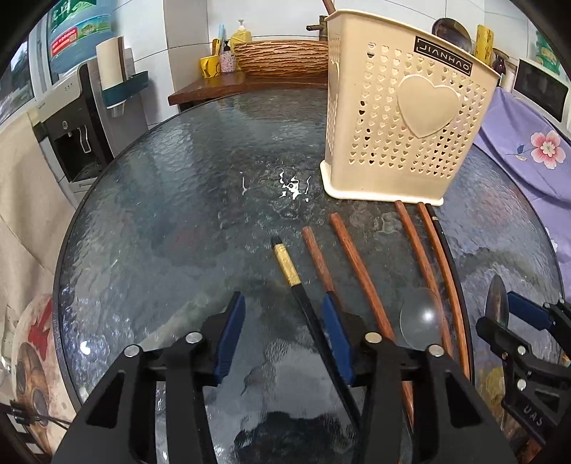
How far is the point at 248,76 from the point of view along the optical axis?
612 mm

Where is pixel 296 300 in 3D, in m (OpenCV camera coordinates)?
(0.007, 0.037, 0.132)

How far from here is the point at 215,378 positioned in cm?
6.0

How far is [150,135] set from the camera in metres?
0.31

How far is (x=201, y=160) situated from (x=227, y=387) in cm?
23.5

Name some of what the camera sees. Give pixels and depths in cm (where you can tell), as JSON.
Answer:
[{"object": "black chopstick", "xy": [307, 311], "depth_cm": 12.7}, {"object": "clear spoon", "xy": [421, 317]}, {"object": "table", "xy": [160, 221], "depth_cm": 17.4}]

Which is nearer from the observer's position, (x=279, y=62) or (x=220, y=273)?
(x=220, y=273)

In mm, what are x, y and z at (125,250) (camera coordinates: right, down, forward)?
(-139, 9, 154)

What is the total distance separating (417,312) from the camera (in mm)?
112

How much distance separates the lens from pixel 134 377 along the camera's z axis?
48 millimetres

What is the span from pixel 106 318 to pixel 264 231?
143mm

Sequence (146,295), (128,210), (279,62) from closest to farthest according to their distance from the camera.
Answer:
(146,295) → (128,210) → (279,62)

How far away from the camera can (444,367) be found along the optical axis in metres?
0.05

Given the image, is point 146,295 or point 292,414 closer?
point 292,414

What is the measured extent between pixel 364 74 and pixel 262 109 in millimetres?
302

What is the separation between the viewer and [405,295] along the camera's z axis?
13.1 cm

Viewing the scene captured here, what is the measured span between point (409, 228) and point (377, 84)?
11.5cm

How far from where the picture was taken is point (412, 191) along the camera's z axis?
17.9cm
